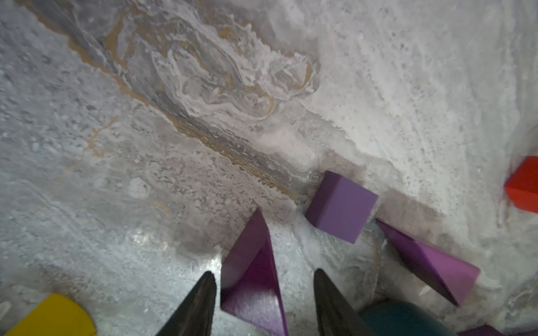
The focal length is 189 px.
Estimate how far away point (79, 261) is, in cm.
9.4
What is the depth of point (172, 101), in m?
0.090
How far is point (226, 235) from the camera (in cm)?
10.7
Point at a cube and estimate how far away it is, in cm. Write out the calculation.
Pixel: (341, 207)
Endpoints: (314, 194), (367, 220)
Size in the image = √((367 - 314)² + (220 - 194)²) = 59 px
Real size ≈ 3.2 cm
Depth = focal length · real size / size in the image = 189 · 3.2 / 59 = 10.3 cm
